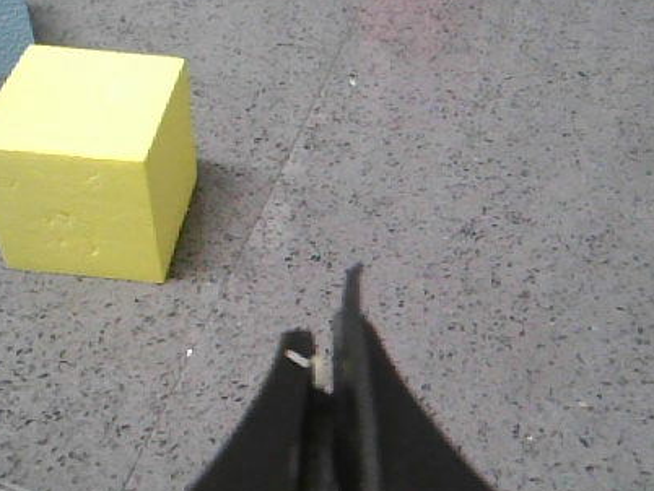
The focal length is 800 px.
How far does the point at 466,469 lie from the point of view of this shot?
Approximately 0.080 m.
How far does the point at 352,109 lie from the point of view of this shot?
Approximately 0.379 m.
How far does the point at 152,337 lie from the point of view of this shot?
Approximately 0.287 m.
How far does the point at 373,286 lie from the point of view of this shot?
Approximately 0.306 m.
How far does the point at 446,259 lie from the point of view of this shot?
Approximately 0.317 m.
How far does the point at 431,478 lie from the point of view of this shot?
Approximately 0.078 m.
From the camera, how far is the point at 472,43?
Approximately 0.422 m.
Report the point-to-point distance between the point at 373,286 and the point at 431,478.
Approximately 0.228 m.
